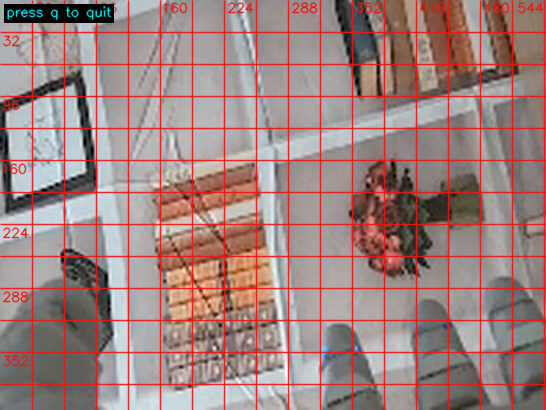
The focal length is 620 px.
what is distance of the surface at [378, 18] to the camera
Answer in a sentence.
The surface at [378, 18] appears at a camera distance of 56.9 centimetres.
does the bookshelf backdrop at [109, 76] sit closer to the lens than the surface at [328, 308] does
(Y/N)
N
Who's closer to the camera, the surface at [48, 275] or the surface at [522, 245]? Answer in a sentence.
Checking the surface at [48, 275] against the surface at [522, 245], the one with less depth is the surface at [522, 245].
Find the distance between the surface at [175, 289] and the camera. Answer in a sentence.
The surface at [175, 289] has a depth from the camera of 57.3 centimetres.
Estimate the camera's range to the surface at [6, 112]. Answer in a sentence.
In this image, the depth of the surface at [6, 112] is roughly 65.9 centimetres.
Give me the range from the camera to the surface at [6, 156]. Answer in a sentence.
Relative to the camera, the surface at [6, 156] sits at a depth of 64.9 centimetres.
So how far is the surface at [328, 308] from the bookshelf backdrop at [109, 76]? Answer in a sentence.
The actual distance between the surface at [328, 308] and the bookshelf backdrop at [109, 76] is close to 30.3 centimetres.
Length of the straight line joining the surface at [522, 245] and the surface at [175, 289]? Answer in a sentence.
In the real scene, the surface at [522, 245] and the surface at [175, 289] are separated by 30.9 centimetres, point to point.
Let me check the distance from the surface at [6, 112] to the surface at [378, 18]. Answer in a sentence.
The surface at [6, 112] and the surface at [378, 18] sit about 37.8 centimetres from each other.
